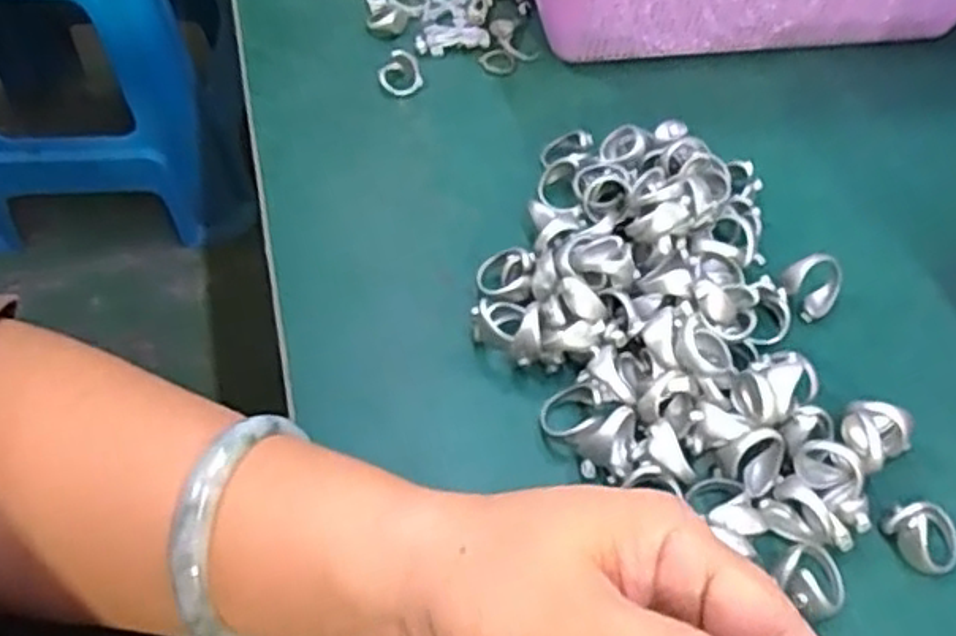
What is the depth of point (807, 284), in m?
0.387
